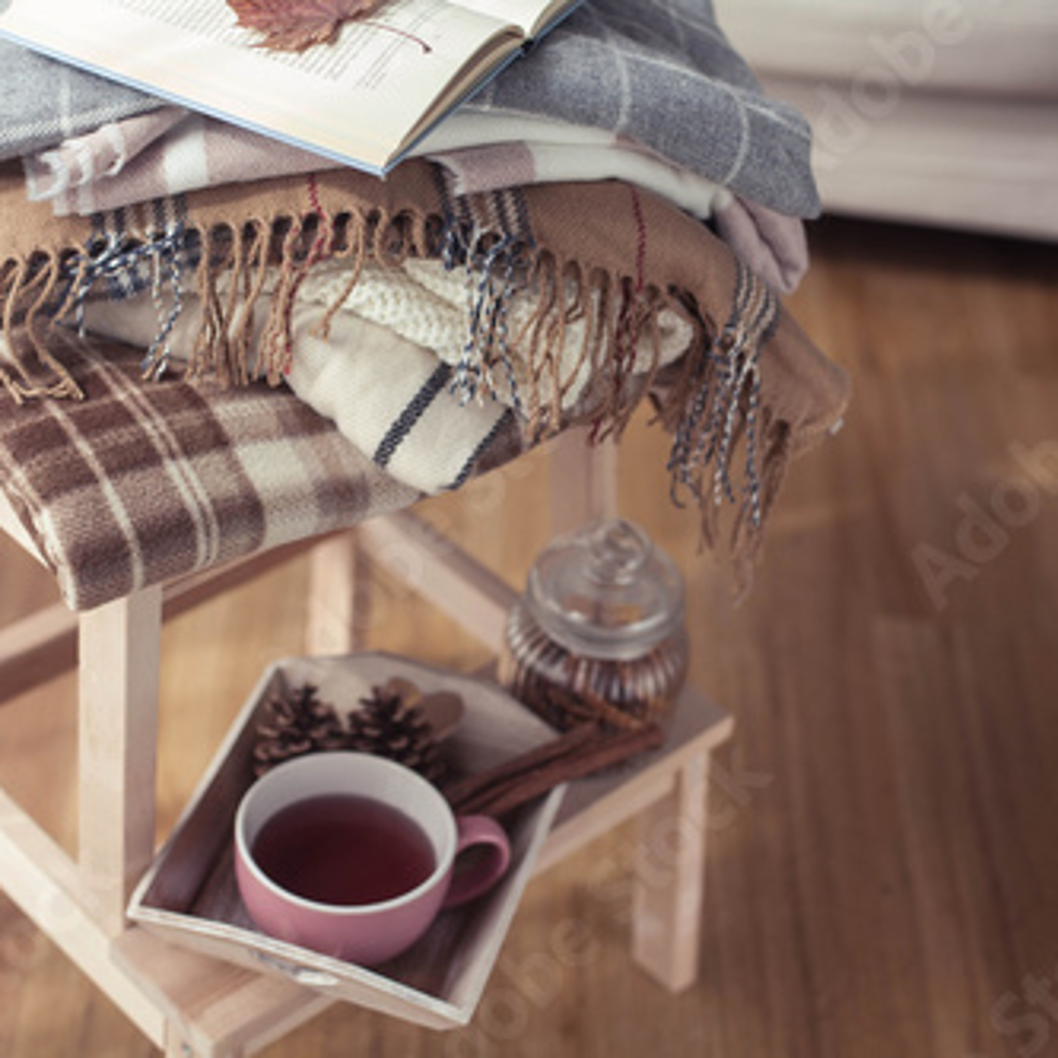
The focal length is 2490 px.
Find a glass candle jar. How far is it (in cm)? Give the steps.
Pixel: (598, 630)
Edges: (573, 725), (624, 522)
Size in the image = sqrt((624 - 573)^2 + (725 - 522)^2) = 209 px
True size: about 11.7 cm
Distance = focal length * true size / size in the image = 2490 * 11.7 / 209 = 139.4 cm
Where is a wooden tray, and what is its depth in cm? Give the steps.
Pixel: (443, 948)
Edges: (135, 919), (560, 789)
Size in the image = sqrt((560 - 135)^2 + (919 - 789)^2) = 444 px
True size: about 22.7 cm
Distance = focal length * true size / size in the image = 2490 * 22.7 / 444 = 127.3 cm
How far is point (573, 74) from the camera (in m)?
1.165
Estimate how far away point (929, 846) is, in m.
1.691
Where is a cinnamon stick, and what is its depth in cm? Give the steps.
Pixel: (548, 767)
Edges: (449, 802), (662, 729)
Size in the image = sqrt((662 - 449)^2 + (802 - 729)^2) = 225 px
True size: about 12.1 cm
Distance = focal length * true size / size in the image = 2490 * 12.1 / 225 = 133.9 cm
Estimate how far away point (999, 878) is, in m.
1.670
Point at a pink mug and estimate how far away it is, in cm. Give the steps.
Pixel: (357, 856)
Edges: (236, 846), (506, 865)
Size in the image = sqrt((506 - 236)^2 + (865 - 846)^2) = 271 px
True size: about 14.0 cm
Distance = focal length * true size / size in the image = 2490 * 14.0 / 271 = 128.6 cm
